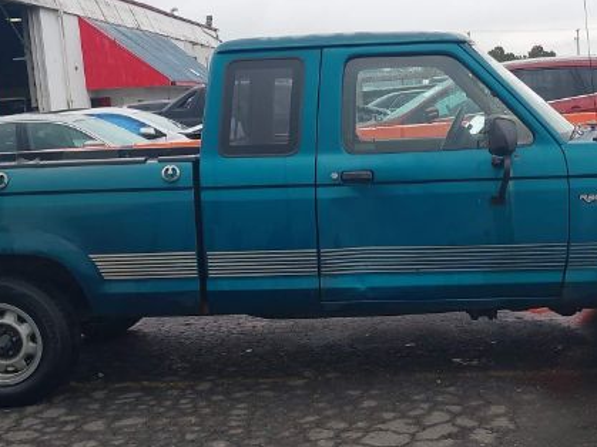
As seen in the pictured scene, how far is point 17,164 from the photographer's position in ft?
18.3

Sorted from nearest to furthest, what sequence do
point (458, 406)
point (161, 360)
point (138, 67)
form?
point (458, 406) < point (161, 360) < point (138, 67)

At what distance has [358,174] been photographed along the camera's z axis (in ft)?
17.1

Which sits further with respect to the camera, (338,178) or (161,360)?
(161,360)

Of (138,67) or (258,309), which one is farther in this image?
(138,67)

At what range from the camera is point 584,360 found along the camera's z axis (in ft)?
19.3

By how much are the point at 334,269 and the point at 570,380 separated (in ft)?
4.90

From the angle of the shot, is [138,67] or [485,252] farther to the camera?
[138,67]

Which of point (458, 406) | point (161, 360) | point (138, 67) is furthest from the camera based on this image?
point (138, 67)

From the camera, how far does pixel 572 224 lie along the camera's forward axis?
5.18m

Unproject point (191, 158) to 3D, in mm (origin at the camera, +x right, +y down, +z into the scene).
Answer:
(-575, -348, 5388)

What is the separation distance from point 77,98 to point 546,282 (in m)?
33.5

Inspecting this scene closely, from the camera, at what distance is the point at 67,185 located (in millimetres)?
5415

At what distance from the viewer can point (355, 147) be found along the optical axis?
209 inches

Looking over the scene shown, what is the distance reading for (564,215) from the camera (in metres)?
5.18

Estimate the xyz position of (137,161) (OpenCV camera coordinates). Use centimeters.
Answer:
(-87, -33, 544)

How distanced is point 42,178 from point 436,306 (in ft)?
7.40

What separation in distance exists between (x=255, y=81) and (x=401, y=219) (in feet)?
3.63

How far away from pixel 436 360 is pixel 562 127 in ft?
5.33

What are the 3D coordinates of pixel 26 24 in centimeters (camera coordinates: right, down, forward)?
(-908, -662, 3378)

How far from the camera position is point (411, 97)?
549cm

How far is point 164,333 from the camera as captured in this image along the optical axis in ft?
24.0

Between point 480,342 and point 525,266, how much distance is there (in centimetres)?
131
